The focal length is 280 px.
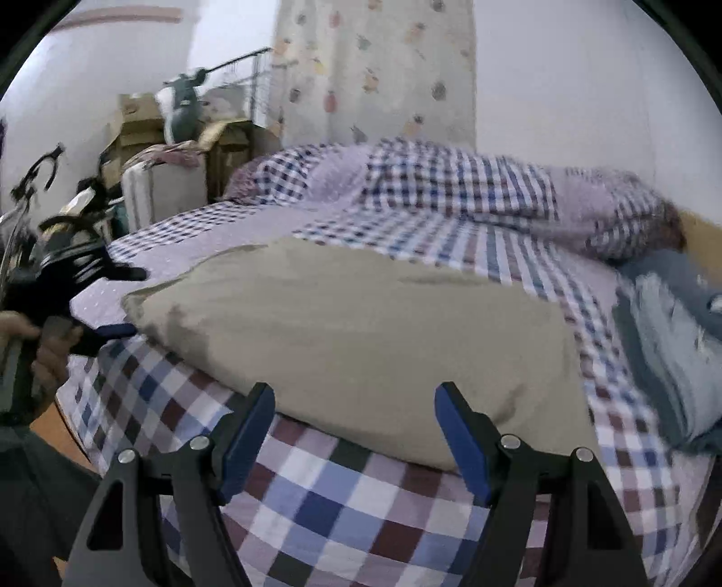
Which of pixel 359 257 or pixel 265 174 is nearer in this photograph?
pixel 359 257

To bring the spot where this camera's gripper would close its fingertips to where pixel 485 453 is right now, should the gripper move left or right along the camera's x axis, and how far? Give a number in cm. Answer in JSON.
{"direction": "right", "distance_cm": 3.7}

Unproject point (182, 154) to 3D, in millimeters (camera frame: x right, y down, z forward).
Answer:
(-861, -791, 1010)

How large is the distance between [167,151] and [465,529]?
1568 mm

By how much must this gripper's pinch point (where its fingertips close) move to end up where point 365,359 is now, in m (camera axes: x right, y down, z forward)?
(0.007, 0.005, 0.123)

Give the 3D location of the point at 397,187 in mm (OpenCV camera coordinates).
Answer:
(133, -411, 836)

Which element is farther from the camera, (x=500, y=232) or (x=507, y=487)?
(x=500, y=232)

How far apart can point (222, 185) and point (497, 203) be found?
141.3cm

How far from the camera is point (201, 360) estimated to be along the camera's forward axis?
0.788 ft

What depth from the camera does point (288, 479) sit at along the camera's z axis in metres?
0.156

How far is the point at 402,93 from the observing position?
3.455 feet

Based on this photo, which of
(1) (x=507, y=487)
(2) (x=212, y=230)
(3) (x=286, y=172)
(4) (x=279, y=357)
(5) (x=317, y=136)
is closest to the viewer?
(1) (x=507, y=487)

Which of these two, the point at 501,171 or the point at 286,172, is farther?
the point at 286,172

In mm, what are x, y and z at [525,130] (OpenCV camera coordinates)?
(796, -862, 915)

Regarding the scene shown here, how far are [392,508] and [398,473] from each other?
0.026m

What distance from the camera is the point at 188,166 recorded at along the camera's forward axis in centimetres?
107.8

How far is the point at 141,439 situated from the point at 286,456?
0.424ft

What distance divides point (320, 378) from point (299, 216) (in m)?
0.656

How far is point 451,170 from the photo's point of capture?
77.8 cm

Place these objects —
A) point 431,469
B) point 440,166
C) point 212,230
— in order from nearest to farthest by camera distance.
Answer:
point 431,469 → point 212,230 → point 440,166

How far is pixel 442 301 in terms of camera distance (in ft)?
1.149

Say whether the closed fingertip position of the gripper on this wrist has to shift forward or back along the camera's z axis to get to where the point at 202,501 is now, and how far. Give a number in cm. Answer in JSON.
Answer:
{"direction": "back", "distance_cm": 8.2}

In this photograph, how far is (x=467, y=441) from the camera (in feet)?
0.257

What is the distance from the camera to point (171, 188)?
1045 millimetres

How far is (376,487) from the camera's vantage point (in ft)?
0.508

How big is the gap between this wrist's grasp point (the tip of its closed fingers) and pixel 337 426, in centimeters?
7.9

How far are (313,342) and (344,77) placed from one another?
1.534m
